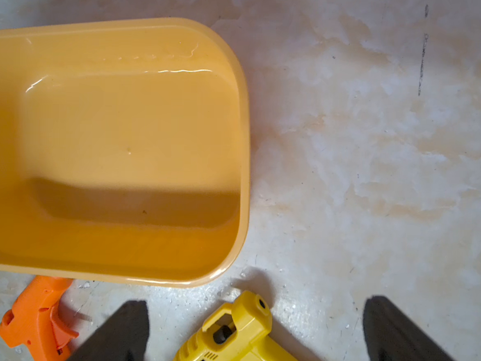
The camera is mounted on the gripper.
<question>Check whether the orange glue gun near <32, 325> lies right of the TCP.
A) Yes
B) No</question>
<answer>B)</answer>
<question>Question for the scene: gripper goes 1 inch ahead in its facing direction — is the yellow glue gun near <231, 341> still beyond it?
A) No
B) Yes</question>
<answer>B)</answer>
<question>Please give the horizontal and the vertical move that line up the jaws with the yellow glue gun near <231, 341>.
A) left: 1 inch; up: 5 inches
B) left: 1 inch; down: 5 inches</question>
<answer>B)</answer>
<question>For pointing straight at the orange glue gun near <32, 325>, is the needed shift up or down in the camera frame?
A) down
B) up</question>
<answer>A)</answer>
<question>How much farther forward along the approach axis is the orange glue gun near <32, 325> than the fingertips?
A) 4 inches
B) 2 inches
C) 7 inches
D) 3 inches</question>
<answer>A)</answer>
